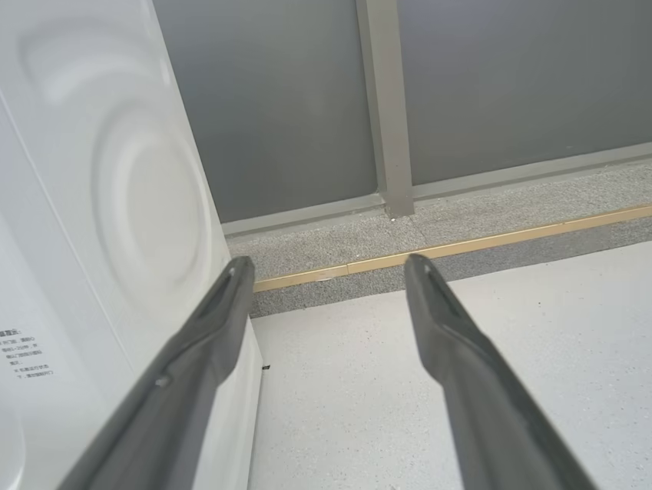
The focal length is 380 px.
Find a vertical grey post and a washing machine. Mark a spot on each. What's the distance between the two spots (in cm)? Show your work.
Vertical grey post: pixel (381, 95), depth ≈ 114.0 cm
Washing machine: pixel (36, 256), depth ≈ 28.2 cm
Difference in the image plane ≈ 58.9 cm
Depth difference = 114.0 - 28.2 = 85.8 cm
Straight-line distance = √(difference in the image plane² + depth difference²) = √(58.9² + 85.8²) = 104.1 cm
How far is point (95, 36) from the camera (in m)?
0.419
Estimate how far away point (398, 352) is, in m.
0.905
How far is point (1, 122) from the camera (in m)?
0.267
